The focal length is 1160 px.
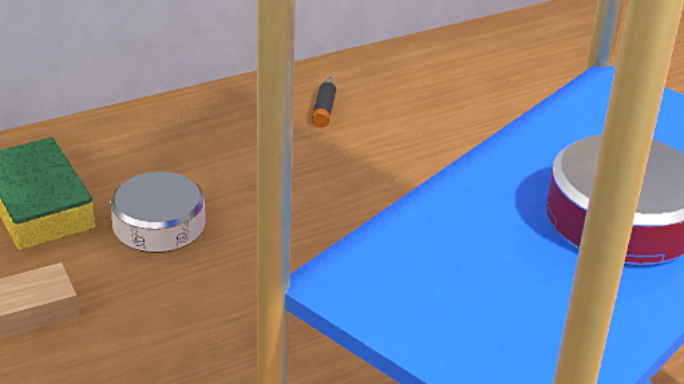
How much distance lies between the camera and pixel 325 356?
94.4 cm

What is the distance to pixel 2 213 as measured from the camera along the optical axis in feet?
3.461

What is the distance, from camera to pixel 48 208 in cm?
102.6

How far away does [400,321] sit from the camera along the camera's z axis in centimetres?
59.7

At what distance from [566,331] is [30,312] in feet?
1.905

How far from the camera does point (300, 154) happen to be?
1.173m

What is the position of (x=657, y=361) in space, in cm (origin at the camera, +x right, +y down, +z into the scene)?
(15.6, 8.4, 58.6)

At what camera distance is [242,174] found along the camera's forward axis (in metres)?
1.141

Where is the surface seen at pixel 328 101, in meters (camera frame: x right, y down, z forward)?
(-0.014, -0.096, 1.225)

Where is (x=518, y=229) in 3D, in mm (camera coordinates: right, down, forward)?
(99, 21, 663)

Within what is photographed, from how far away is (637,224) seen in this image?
62.0cm

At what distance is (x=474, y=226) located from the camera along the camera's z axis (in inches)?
26.10

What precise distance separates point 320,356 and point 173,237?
0.596 feet

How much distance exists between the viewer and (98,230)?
3.479 ft
